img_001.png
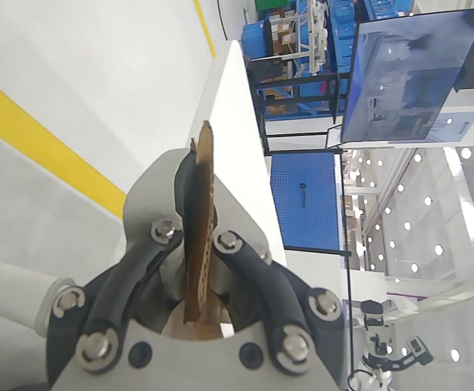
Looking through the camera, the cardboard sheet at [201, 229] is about 10 cm away.
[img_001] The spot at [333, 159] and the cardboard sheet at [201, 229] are 424 cm apart.
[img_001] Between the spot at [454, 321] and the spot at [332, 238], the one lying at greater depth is the spot at [454, 321].
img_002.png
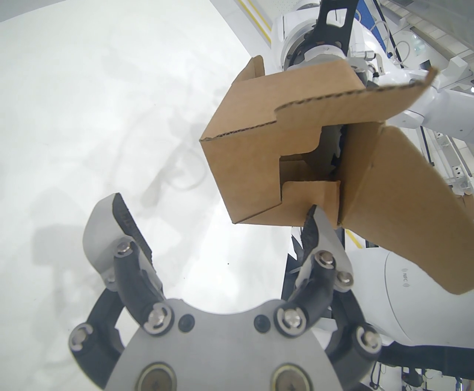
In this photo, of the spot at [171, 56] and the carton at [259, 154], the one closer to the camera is the carton at [259, 154].
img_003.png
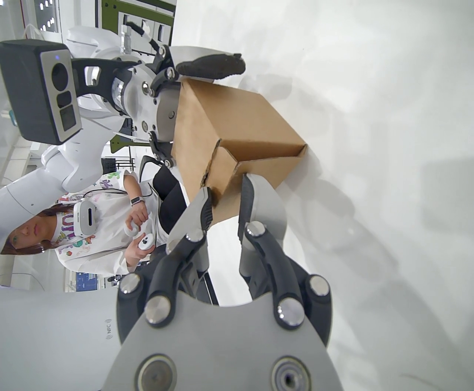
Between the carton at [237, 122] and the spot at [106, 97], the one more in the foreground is the carton at [237, 122].
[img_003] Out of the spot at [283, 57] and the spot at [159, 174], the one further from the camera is the spot at [159, 174].
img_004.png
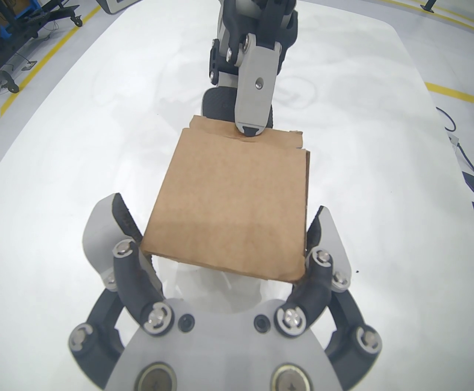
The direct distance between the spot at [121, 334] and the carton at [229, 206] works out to 14 cm.
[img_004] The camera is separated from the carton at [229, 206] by 10 cm.
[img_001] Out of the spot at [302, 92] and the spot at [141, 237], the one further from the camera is the spot at [302, 92].
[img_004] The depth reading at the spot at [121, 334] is 14 cm.
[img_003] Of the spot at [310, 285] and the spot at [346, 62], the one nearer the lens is the spot at [310, 285].
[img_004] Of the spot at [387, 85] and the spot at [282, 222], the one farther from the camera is the spot at [387, 85].
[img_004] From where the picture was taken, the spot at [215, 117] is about 13 cm away.
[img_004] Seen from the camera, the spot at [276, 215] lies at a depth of 10 cm.
